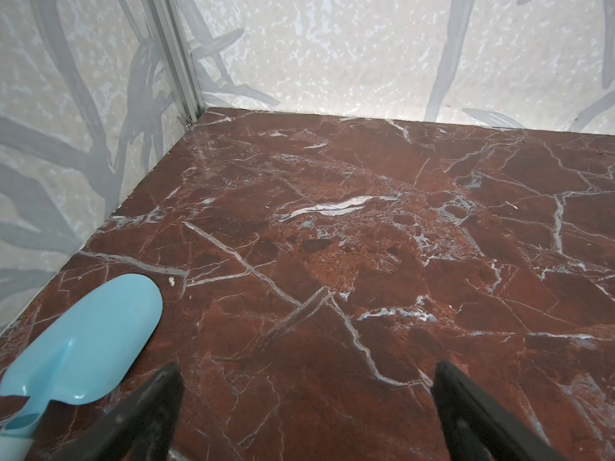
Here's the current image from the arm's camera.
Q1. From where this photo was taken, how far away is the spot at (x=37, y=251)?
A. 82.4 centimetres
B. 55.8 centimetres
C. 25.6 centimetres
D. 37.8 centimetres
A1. C

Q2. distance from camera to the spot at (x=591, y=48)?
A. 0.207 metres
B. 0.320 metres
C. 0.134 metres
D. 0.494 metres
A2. B

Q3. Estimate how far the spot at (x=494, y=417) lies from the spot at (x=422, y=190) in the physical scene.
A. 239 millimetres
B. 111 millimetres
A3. A

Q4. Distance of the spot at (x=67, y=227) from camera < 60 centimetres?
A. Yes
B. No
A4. A

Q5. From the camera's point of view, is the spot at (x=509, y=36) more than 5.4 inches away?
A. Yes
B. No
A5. A

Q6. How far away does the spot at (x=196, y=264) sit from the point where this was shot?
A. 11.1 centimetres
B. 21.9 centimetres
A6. B

